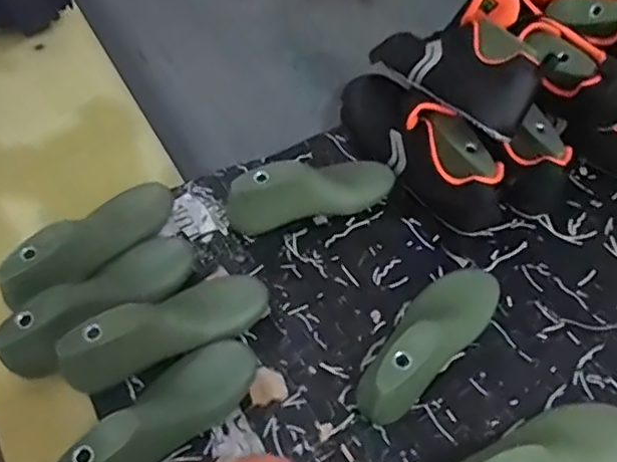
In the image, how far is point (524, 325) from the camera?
604 mm

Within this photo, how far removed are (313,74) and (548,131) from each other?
2.549ft

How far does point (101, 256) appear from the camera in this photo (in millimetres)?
604

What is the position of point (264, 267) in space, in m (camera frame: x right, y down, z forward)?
(-0.047, 0.040, 0.648)

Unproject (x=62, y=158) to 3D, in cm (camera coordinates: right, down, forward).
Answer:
(-34.2, -10.0, 85.5)

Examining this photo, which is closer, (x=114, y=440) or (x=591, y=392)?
(x=114, y=440)

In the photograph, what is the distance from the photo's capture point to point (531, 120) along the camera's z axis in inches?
25.85

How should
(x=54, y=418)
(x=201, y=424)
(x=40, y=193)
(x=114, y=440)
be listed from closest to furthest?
1. (x=114, y=440)
2. (x=201, y=424)
3. (x=54, y=418)
4. (x=40, y=193)

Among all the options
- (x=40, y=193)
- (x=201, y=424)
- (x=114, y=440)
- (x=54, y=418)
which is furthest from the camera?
(x=40, y=193)

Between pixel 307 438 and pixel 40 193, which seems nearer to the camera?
pixel 307 438

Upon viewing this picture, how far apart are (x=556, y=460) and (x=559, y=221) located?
0.33m

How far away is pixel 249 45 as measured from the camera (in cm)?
137.4

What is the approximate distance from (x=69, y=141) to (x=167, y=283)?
329 millimetres

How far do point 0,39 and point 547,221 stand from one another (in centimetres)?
76.8

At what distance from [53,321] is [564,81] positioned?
1.824 ft

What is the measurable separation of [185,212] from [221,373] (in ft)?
0.71

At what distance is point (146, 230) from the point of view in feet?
2.14

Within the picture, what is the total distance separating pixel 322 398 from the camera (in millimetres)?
559

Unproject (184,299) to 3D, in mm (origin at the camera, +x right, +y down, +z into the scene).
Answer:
(-121, 68, 589)

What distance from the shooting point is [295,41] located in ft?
4.40

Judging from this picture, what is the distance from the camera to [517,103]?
591 millimetres

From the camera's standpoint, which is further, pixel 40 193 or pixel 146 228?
pixel 40 193

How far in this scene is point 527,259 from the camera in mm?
668
